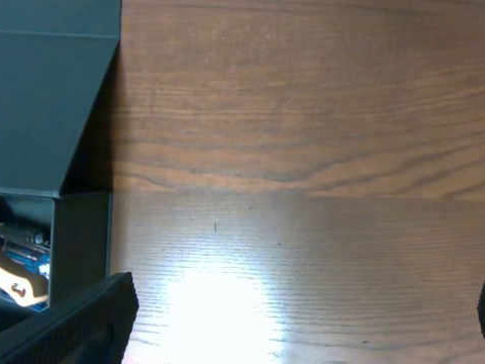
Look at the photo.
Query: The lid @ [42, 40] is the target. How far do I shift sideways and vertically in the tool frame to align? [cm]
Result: Move the gripper 27.1 cm left and 6.3 cm up.
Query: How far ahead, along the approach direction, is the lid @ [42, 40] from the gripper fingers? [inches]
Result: Approximately 12.2 in.
